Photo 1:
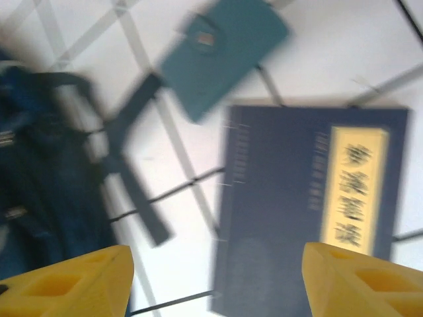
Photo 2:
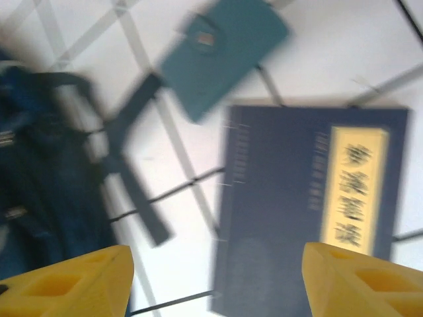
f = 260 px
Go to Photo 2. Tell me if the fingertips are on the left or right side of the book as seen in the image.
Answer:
left
